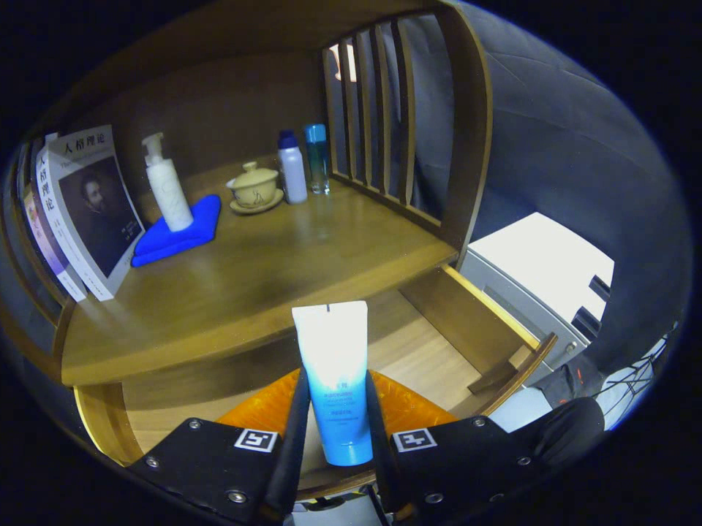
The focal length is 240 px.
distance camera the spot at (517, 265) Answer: about 16.1 in
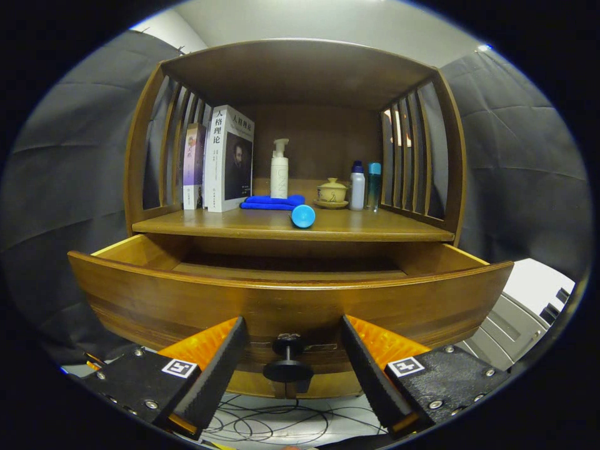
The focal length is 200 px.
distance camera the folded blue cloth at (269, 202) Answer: about 18.0 in
